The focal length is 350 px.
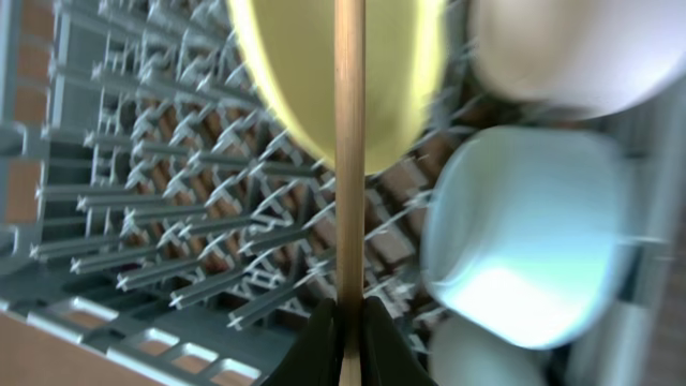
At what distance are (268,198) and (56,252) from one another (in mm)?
227

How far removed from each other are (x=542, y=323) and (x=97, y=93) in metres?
0.449

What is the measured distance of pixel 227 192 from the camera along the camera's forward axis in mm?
319

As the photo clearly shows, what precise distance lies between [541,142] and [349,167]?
109 mm

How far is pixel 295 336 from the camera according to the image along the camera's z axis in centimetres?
31.5

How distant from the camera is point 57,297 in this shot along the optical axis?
12.85 inches

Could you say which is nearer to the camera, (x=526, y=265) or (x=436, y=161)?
(x=526, y=265)

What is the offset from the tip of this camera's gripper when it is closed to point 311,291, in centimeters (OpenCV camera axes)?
(-2.9, 5.2, 21.2)

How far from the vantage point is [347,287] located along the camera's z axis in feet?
0.300

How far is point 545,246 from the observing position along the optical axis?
139 millimetres

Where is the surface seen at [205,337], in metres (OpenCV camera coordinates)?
(-0.121, 0.123, 0.298)

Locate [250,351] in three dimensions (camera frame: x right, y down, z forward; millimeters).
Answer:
(-79, 130, 286)

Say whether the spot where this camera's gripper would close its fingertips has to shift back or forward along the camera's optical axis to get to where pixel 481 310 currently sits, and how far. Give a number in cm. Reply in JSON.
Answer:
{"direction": "forward", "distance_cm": 7.0}

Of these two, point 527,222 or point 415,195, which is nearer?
point 527,222

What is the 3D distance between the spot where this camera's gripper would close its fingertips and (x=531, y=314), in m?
0.099

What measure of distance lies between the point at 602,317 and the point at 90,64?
481mm

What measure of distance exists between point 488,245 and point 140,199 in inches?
12.50

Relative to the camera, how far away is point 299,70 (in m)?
0.176

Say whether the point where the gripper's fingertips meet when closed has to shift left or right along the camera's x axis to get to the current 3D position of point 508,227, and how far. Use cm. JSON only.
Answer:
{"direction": "right", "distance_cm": 6.8}

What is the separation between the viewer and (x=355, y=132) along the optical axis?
0.082 meters

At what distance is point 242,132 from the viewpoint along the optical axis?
32.1 centimetres

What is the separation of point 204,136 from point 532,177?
28.9 cm

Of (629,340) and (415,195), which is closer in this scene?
(629,340)

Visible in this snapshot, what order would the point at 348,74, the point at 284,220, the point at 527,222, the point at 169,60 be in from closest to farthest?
the point at 348,74
the point at 527,222
the point at 284,220
the point at 169,60

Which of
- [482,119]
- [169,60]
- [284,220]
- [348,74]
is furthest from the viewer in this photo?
[169,60]

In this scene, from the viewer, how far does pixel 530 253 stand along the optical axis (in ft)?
0.462

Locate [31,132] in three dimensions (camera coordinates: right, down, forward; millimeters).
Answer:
(-299, -59, 328)
